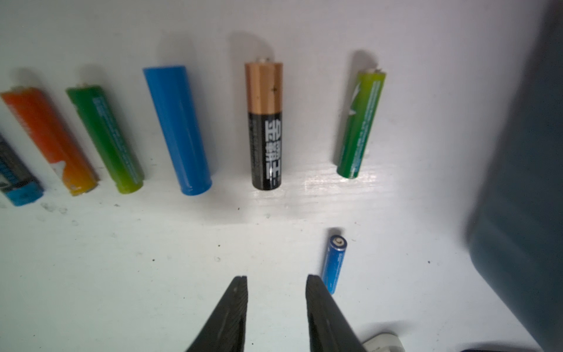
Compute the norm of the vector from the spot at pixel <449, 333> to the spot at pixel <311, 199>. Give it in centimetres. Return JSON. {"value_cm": 21.1}
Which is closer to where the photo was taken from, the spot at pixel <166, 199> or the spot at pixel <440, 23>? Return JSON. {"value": "spot at pixel <440, 23>"}
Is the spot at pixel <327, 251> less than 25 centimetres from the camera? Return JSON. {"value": true}
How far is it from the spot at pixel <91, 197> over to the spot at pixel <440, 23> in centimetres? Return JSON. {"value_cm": 17.0}
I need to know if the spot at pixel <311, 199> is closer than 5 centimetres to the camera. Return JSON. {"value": false}
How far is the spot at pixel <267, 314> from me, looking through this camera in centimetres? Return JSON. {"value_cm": 15.9}
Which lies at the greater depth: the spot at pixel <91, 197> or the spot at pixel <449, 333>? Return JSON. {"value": "spot at pixel <449, 333>"}
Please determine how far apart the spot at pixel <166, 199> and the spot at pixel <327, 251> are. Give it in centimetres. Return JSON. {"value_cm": 10.0}
